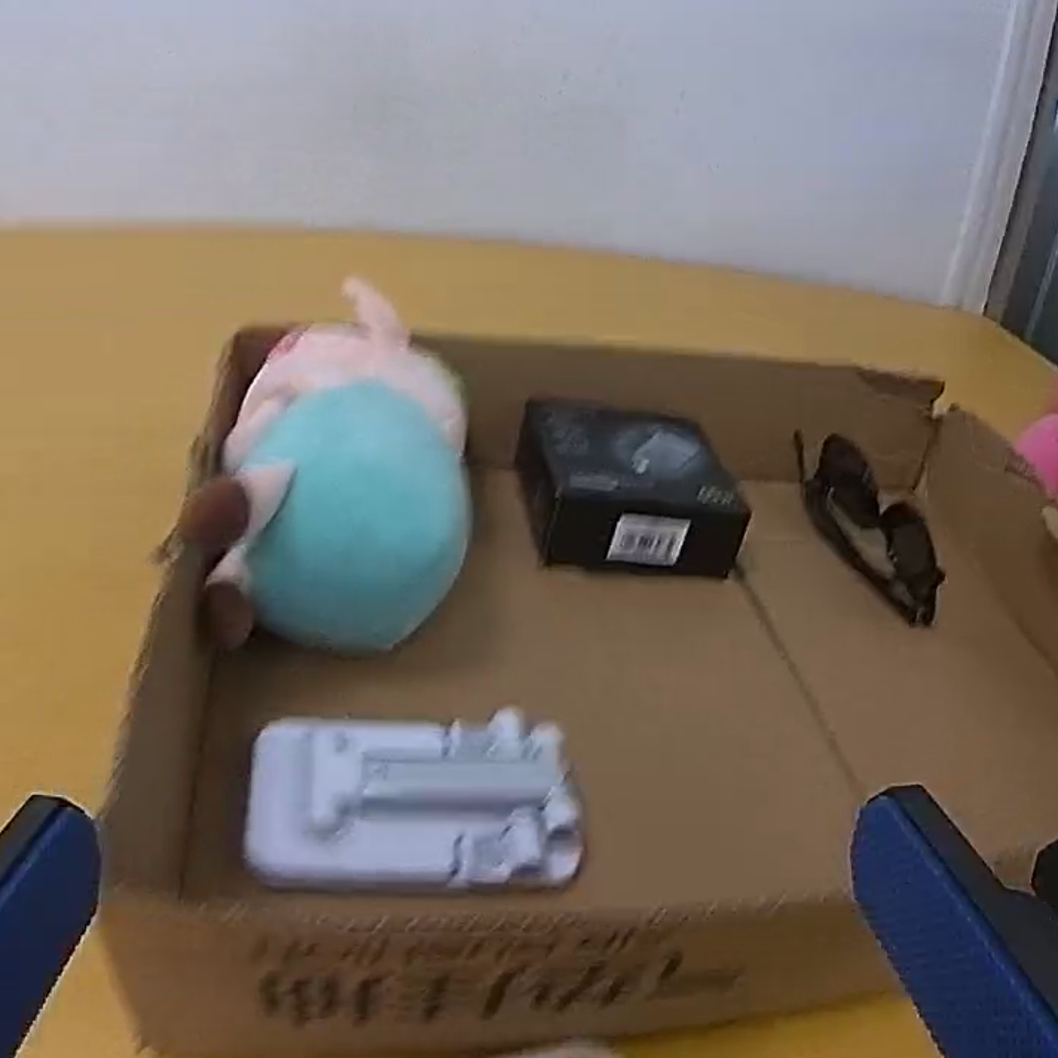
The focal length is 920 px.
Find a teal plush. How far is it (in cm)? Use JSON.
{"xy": [361, 526], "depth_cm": 31.9}
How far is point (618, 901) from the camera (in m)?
0.284
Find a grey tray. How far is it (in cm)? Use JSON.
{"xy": [410, 804], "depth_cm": 28.4}
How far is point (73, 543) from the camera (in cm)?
41.4
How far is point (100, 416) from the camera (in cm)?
52.3
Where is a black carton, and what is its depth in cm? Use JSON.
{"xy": [627, 491], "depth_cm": 42.5}
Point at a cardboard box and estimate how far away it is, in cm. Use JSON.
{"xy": [471, 968], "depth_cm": 19.4}
